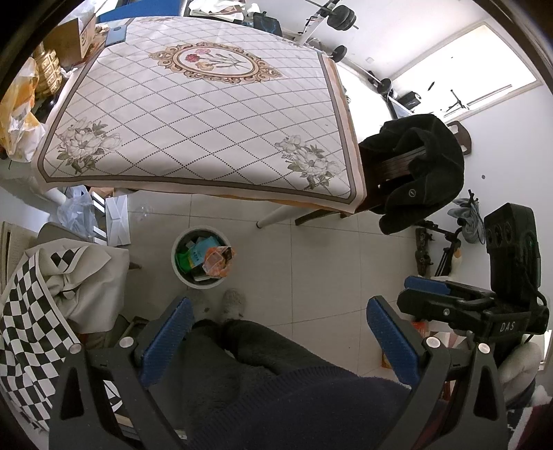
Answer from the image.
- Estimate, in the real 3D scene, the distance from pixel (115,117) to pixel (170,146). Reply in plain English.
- Roughly 16.4 centimetres.
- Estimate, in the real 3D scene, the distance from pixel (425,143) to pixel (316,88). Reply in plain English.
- Roughly 57.2 centimetres.
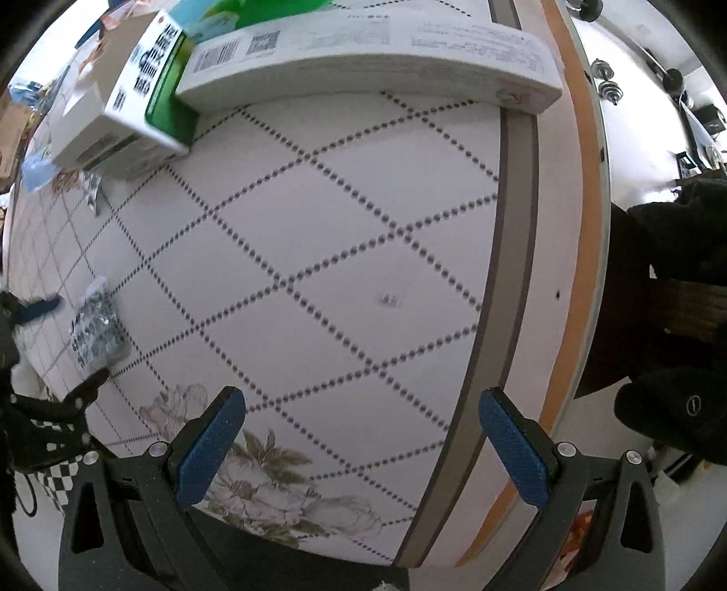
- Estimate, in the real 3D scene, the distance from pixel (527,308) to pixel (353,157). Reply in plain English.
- Roughly 11.0 centimetres.
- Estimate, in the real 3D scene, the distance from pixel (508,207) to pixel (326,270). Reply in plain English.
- Roughly 9.3 centimetres.
